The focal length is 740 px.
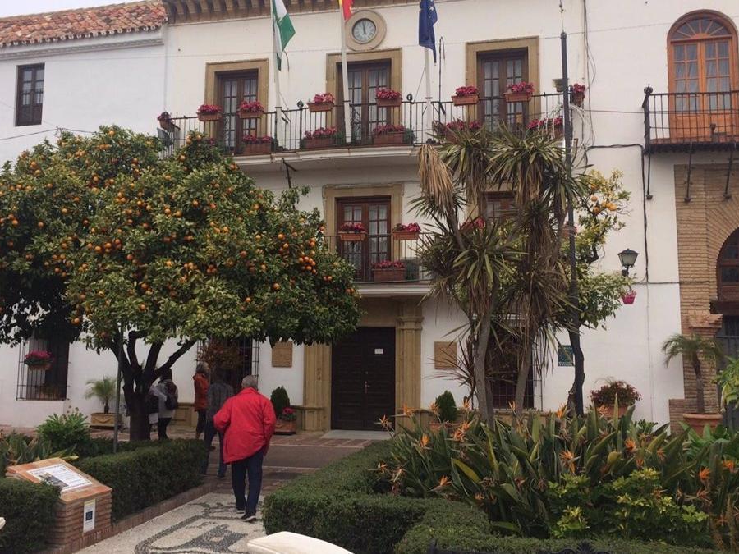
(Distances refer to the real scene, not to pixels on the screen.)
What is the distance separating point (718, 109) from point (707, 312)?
3.90m

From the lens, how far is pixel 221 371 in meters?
14.2

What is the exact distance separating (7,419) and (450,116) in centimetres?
1201

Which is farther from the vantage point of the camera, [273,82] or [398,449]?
[273,82]

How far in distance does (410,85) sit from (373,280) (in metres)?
4.28

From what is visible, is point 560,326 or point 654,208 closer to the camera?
point 560,326

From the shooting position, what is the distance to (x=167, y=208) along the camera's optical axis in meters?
8.83

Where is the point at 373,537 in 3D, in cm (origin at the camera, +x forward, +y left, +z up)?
(587, -3, -206)

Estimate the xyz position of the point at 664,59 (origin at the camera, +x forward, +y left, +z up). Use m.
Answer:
(14.77, -5.79, 4.28)

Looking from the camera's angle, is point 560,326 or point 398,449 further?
point 560,326

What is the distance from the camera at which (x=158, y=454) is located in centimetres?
833

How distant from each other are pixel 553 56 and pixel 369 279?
5.87 meters

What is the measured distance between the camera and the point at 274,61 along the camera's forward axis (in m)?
15.5

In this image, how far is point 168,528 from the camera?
7502 mm

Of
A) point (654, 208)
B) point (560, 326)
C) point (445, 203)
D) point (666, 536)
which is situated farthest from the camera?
point (654, 208)

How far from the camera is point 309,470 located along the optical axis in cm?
1106

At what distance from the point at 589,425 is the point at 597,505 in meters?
0.82

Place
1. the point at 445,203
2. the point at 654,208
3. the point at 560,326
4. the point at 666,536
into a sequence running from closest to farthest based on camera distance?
1. the point at 666,536
2. the point at 445,203
3. the point at 560,326
4. the point at 654,208

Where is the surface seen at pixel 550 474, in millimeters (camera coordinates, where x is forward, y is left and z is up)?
(5919, -1430, -1565)

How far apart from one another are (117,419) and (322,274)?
3.24m

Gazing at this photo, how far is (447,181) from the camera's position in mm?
7114

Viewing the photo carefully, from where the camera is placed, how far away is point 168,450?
8.61 metres

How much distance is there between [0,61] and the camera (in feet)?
57.4
